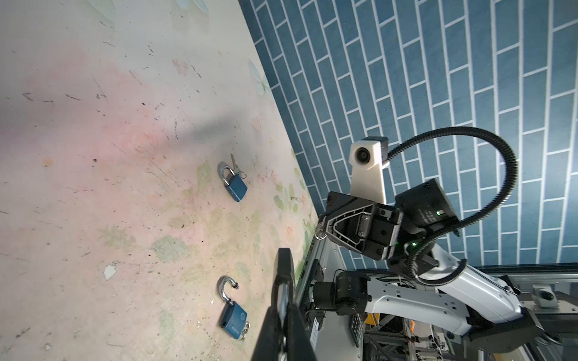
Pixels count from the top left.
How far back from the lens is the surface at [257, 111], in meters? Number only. 0.50
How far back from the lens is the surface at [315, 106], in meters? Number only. 0.64
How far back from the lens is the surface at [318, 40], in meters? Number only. 0.56
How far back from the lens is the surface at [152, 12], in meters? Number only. 0.30
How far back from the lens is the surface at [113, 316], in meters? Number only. 0.20
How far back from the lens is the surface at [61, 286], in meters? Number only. 0.17
